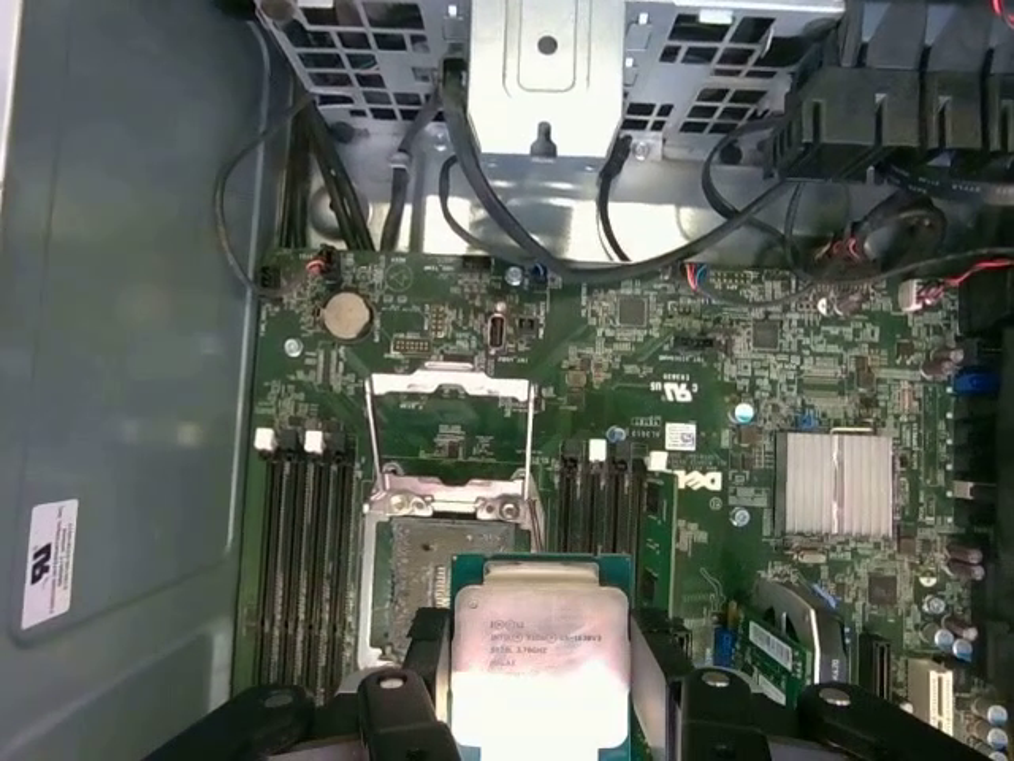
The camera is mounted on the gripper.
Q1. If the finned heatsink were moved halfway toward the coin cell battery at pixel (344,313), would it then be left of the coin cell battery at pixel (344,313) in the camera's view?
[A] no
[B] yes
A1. A

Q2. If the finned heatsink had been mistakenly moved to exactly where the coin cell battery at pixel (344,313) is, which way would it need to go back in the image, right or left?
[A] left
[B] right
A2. B

